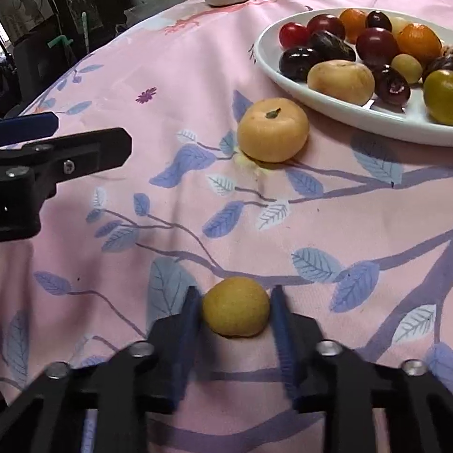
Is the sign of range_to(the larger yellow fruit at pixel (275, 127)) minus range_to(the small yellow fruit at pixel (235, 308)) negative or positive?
Positive.
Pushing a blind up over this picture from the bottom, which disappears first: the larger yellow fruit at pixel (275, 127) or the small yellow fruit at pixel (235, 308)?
The small yellow fruit.
